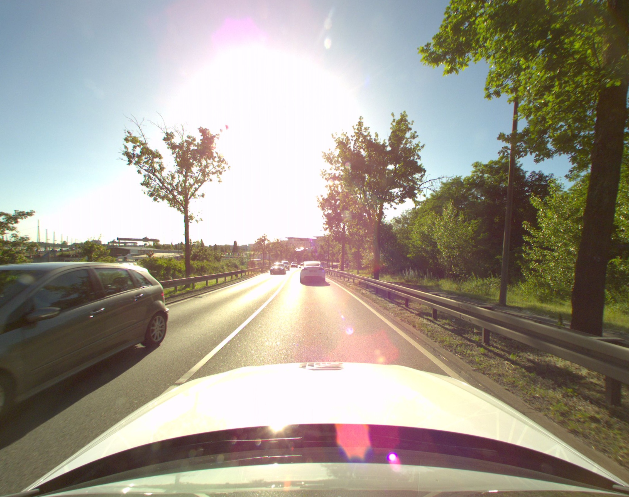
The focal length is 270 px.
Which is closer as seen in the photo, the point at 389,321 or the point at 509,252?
the point at 389,321

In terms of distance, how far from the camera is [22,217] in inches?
453

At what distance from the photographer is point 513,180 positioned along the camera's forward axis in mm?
9421

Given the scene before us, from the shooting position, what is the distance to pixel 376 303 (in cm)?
938

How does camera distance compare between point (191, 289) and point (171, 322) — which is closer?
point (171, 322)

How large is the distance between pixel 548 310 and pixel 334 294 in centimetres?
774

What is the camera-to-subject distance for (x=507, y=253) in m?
9.39

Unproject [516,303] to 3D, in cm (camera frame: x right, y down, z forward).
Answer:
(716, 195, 943)

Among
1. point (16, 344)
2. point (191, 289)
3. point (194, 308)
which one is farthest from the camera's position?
point (191, 289)

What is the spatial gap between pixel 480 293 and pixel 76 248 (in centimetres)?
2681

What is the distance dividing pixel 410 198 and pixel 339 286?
640 centimetres

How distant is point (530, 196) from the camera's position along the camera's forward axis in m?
24.5

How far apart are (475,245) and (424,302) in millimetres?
19262

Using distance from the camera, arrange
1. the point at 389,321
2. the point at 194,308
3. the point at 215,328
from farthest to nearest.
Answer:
the point at 194,308 → the point at 389,321 → the point at 215,328

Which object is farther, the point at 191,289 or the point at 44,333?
the point at 191,289

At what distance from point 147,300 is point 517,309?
10.2m

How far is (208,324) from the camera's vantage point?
22.4 ft

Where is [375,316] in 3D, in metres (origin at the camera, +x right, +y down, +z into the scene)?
(1.67, 1.85, 7.26)

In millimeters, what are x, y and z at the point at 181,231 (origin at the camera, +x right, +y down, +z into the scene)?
(-7247, -922, 14893)

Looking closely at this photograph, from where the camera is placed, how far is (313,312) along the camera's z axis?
8105mm

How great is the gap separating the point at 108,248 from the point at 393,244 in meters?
26.9

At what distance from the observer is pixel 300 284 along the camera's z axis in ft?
61.1

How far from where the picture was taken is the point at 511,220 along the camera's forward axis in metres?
9.44
